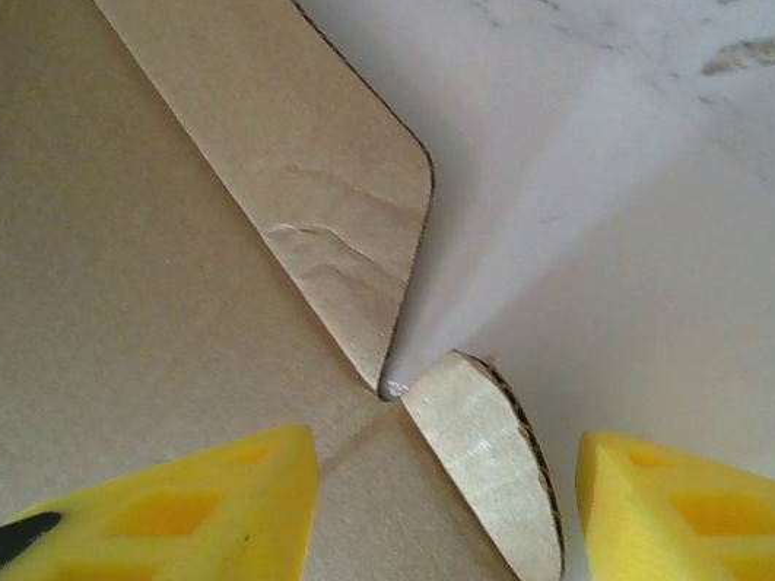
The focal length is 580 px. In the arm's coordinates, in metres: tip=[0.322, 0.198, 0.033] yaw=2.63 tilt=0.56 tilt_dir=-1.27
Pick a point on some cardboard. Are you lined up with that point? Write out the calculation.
Cardboard: pixel (205, 200)
Spot straight below the gripper: (493, 414)
Error right in the image ≈ -0.075 m
Error up in the image ≈ 0.042 m
Image right, in the arm's axes = (cos(yaw), sin(yaw)) = (cos(2.63), sin(2.63)) = (-0.872, 0.490)
Image up, in the arm's axes = (-sin(yaw), cos(yaw)) = (-0.490, -0.872)
Move = error right · image right + error up · image up = -0.075 · (-0.872, 0.490) + 0.042 · (-0.490, -0.872) = (0.045, -0.073) m
New position = tip + move = (0.322, 0.198) + (0.045, -0.073) = (0.367, 0.125) m
Length of the move = √(0.045² + (-0.073)²) = 0.086 m
Lined up (within 0.02 m)? 0.086 ≥ 0.02, so no
